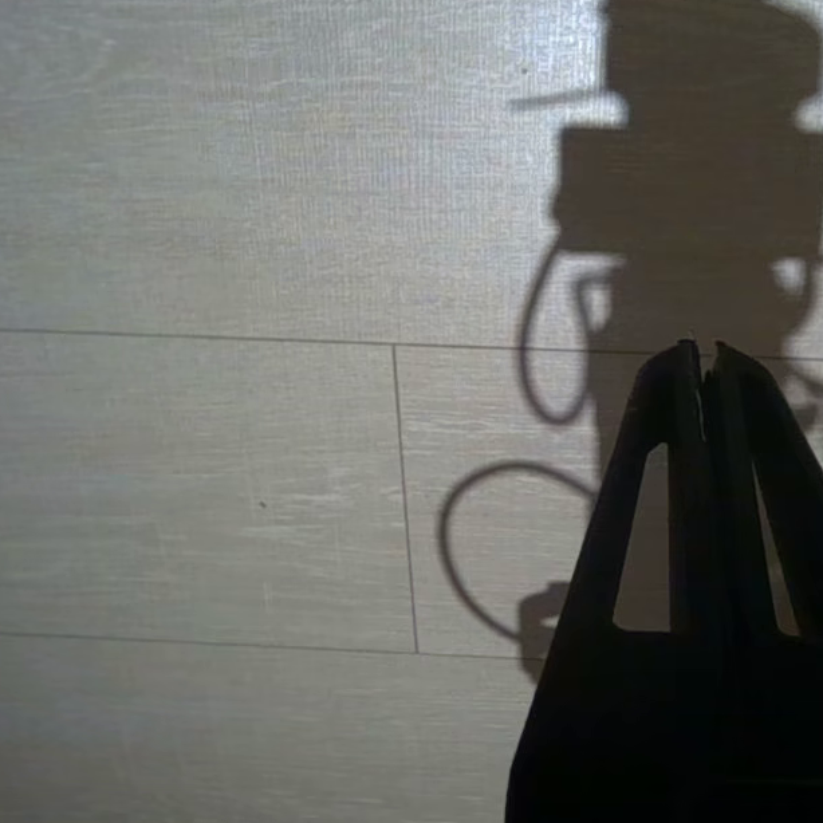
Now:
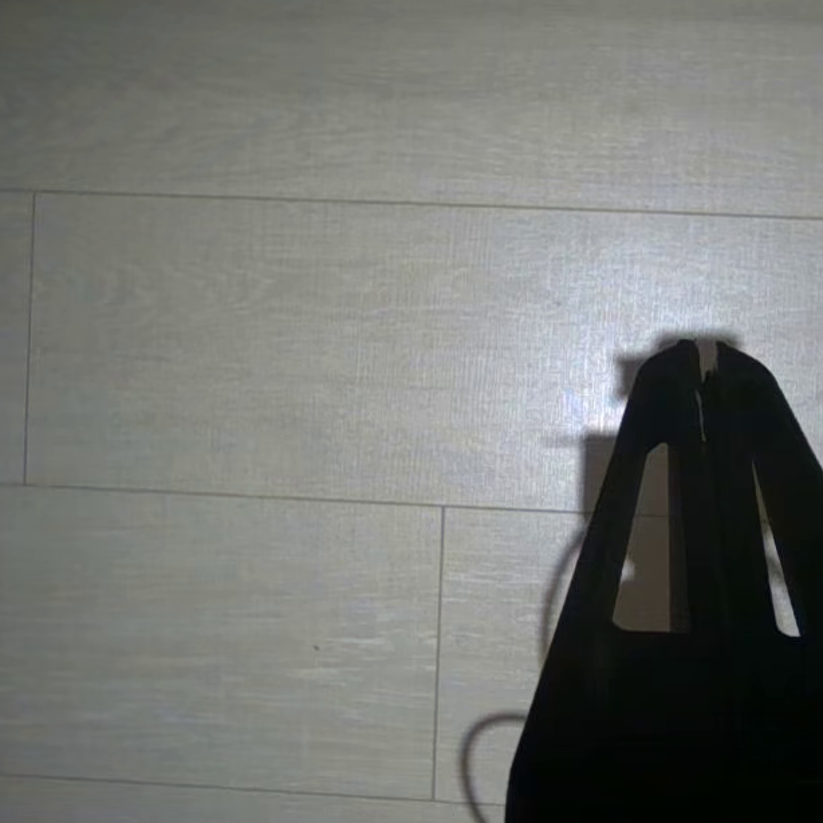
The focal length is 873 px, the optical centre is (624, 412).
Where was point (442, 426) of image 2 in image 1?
[381, 245]
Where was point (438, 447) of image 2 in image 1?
[378, 271]
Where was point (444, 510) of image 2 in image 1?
[394, 348]
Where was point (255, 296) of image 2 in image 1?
[97, 66]
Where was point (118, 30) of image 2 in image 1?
out of view
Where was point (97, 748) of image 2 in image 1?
[39, 606]
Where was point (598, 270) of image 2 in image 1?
[578, 17]
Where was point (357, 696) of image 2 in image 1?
[318, 555]
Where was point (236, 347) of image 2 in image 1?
[88, 140]
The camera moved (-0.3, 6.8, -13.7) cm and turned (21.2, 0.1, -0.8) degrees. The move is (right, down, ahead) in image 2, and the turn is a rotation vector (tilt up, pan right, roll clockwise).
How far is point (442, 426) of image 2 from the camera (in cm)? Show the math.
In image 1: (381, 245)
Lens distortion: small
Without the rotation = (381, 245) rotated by (-21.2, -0.1, 0.8) degrees = (380, 568)
Parallax in y = 568 - 426 = 142 px
Pixels from centre = 568 - 412 = 156 px
Depth = (focal length * move down - pixels from centre * move ahead) / parallax = (873 * 6.8 - 156 * (-13.7)) / 142 = (5936.4 - (-2137.2)) / 142 = 8073.6 / 142 = 56.9 cm
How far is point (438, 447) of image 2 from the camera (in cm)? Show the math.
In image 1: (378, 271)
Lens distortion: small
Without the rotation = (378, 271) rotated by (-21.2, -0.1, 0.8) degrees = (374, 594)
Parallax in y = 594 - 447 = 147 px
Pixels from centre = 594 - 412 = 182 px
Depth = (focal length * move down - pixels from centre * move ahead) / parallax = (873 * 6.8 - 182 * (-13.7)) / 147 = (5936.4 - (-2493.4)) / 147 = 8429.8 / 147 = 57.3 cm
